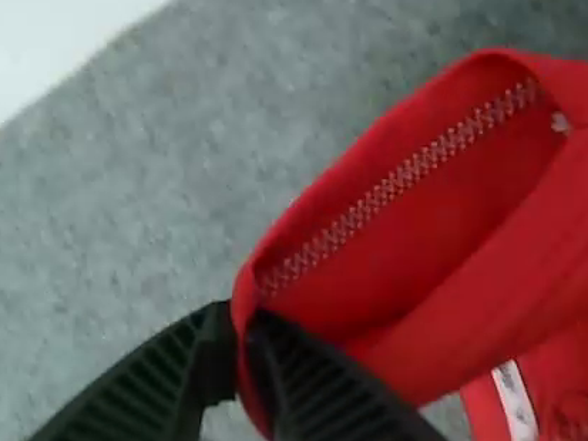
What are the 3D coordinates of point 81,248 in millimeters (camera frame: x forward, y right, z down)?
(346, -115, 15)

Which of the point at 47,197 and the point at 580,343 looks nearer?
the point at 580,343

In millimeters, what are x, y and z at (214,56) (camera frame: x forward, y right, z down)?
(336, -42, -87)

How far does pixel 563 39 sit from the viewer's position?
27.3 centimetres

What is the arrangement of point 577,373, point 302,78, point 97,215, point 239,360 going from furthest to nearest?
point 97,215 → point 302,78 → point 577,373 → point 239,360

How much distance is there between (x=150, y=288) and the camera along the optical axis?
0.326 m

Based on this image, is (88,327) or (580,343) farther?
(88,327)

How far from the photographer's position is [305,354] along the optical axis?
0.114 metres

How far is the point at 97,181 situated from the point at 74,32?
0.294 ft

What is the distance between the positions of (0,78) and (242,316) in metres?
0.318

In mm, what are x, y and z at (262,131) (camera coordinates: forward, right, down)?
(318, -16, -44)

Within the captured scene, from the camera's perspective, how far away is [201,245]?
32.0cm

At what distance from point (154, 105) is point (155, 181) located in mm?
42

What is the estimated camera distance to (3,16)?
0.347 metres

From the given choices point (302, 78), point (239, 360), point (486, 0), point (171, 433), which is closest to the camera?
point (171, 433)

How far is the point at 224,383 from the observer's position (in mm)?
122

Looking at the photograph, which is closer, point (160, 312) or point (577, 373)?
point (577, 373)

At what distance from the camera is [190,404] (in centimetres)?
10.6

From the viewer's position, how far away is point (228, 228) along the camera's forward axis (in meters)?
0.316

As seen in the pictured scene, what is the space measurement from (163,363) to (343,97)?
0.216 meters

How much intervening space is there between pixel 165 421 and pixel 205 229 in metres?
0.226

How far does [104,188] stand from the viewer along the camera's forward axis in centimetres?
34.7

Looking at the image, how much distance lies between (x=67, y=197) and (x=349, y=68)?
171mm
